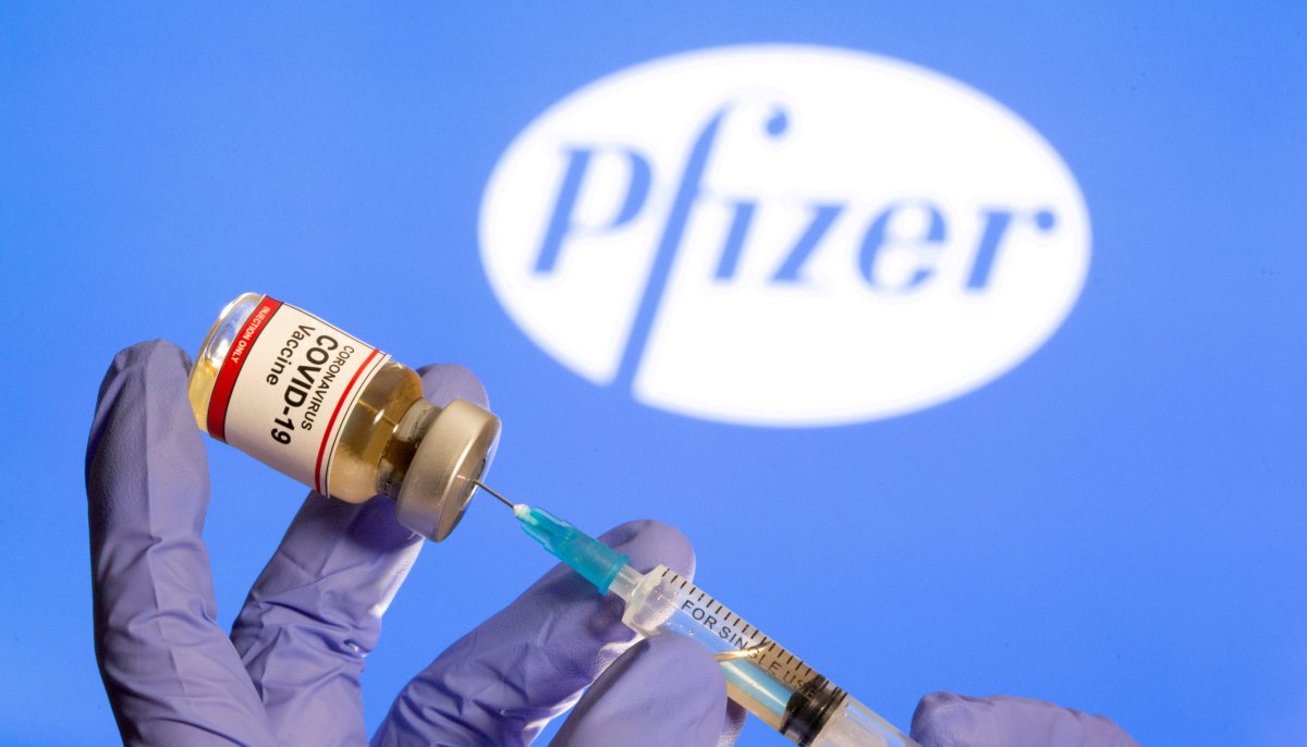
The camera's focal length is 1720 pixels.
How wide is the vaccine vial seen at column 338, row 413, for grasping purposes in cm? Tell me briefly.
The vaccine vial seen at column 338, row 413: about 2.1 centimetres.
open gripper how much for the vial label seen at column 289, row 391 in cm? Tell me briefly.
2.2 centimetres
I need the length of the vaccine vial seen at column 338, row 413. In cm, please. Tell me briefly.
Best guess, 4.3 centimetres.
